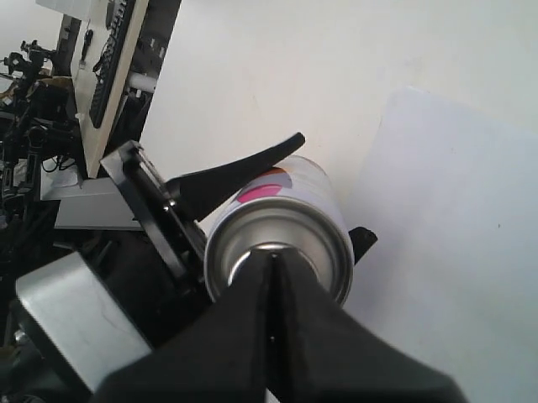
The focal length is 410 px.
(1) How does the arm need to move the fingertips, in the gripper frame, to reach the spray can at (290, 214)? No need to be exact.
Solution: right 6 mm, then up 16 mm, then forward 25 mm
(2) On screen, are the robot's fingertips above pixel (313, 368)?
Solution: yes
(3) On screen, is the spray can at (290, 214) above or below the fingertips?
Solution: above
